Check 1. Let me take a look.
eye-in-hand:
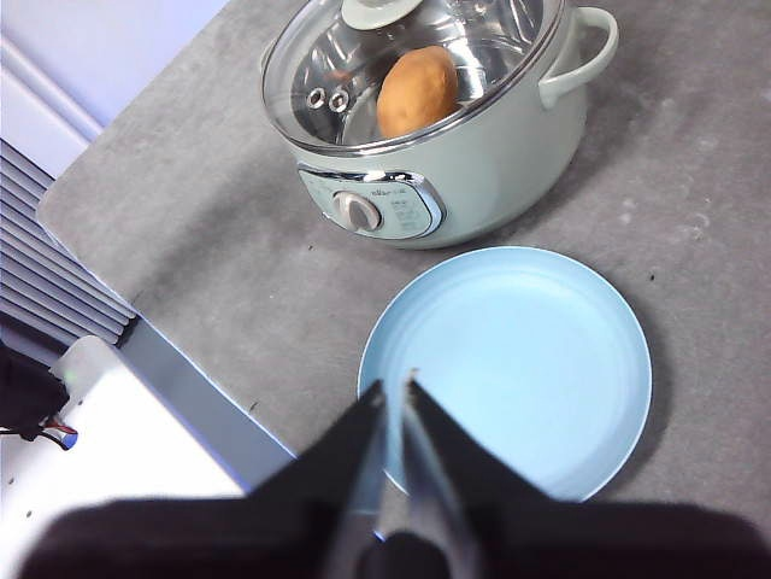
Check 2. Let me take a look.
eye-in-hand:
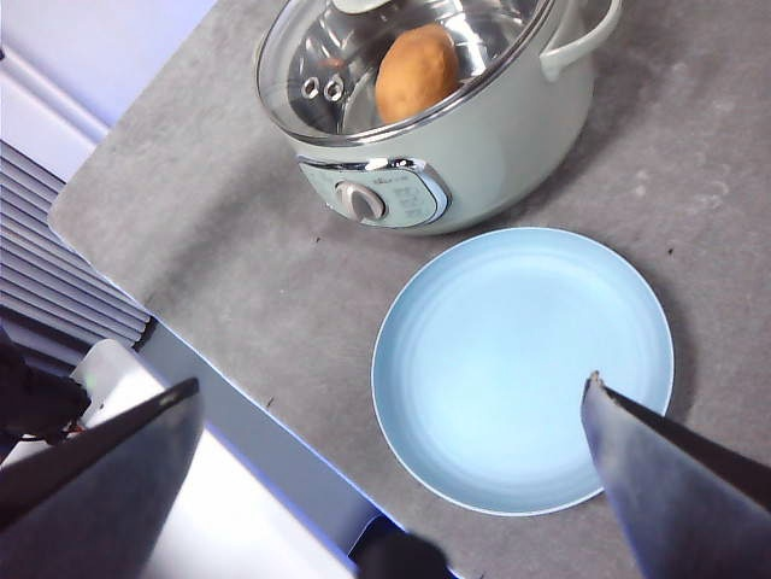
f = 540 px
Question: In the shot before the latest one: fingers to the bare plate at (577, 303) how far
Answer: I'd put it at 290 mm.

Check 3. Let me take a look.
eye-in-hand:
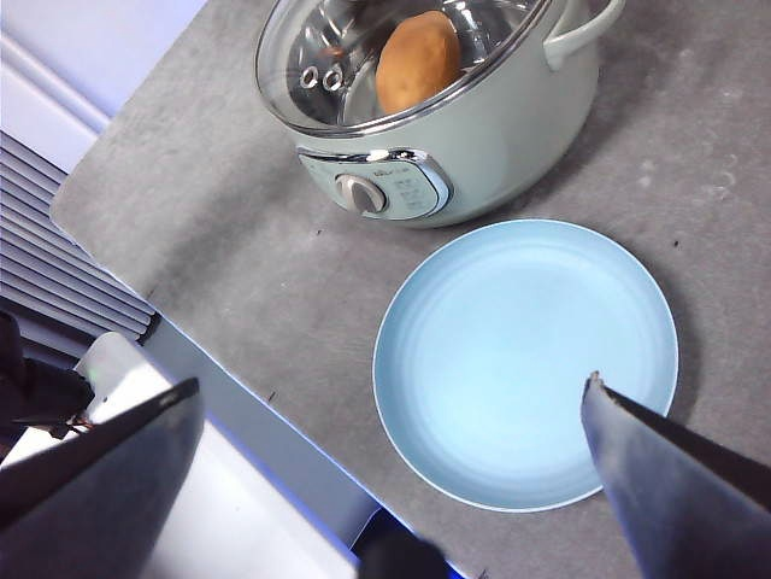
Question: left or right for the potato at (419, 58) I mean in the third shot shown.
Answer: Right, no doubt.

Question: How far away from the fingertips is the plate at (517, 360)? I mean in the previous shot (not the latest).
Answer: The gap is 262 mm.

